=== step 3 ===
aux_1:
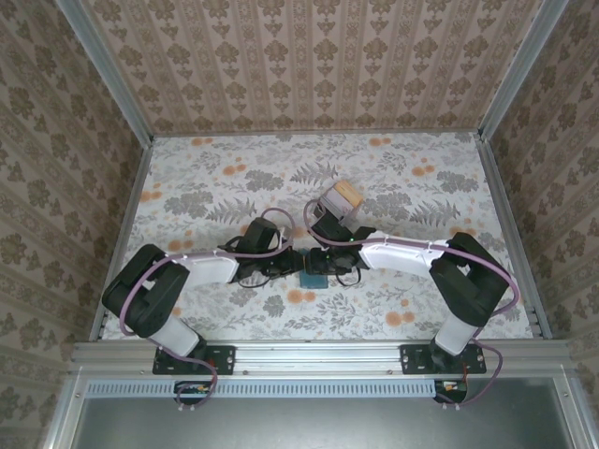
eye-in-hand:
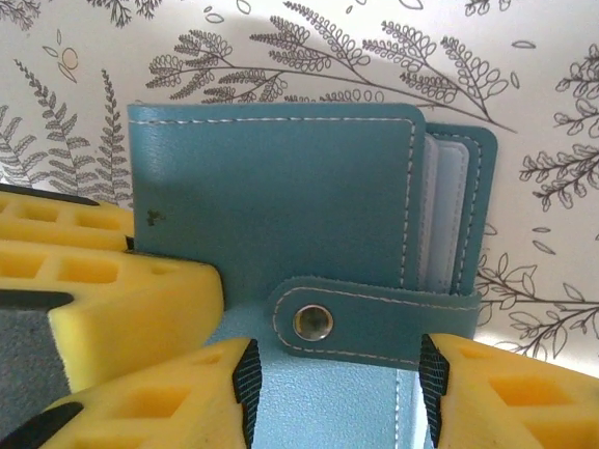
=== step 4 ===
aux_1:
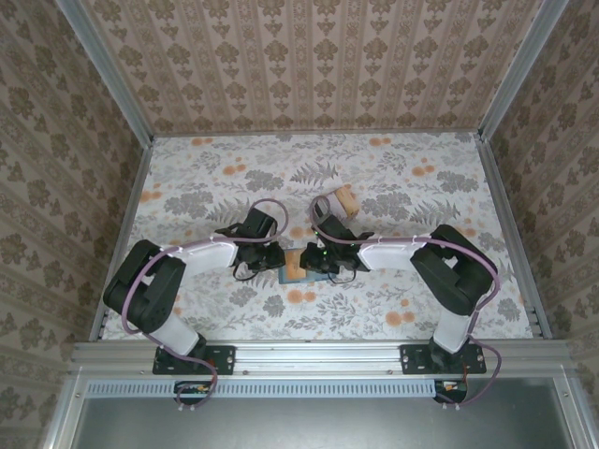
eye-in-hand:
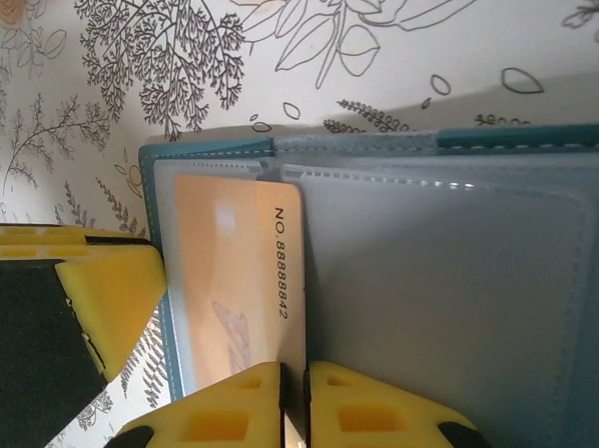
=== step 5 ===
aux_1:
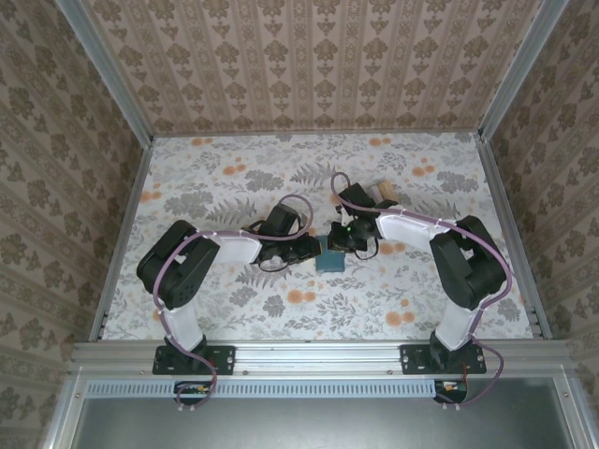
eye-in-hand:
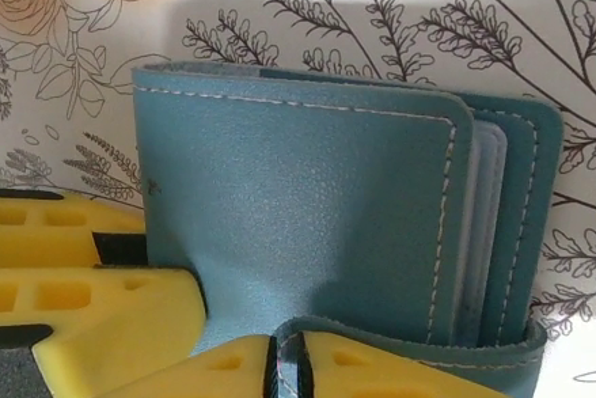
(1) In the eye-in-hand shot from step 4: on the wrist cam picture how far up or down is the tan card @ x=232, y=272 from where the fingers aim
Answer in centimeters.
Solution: up 1.8cm
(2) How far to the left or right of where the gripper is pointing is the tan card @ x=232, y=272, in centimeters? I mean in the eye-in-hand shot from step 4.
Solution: left 1.6cm
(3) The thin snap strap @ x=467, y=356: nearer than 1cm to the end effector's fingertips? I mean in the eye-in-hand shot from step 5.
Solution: no
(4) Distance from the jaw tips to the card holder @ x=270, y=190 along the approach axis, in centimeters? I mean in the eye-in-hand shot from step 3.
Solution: approximately 1.7cm
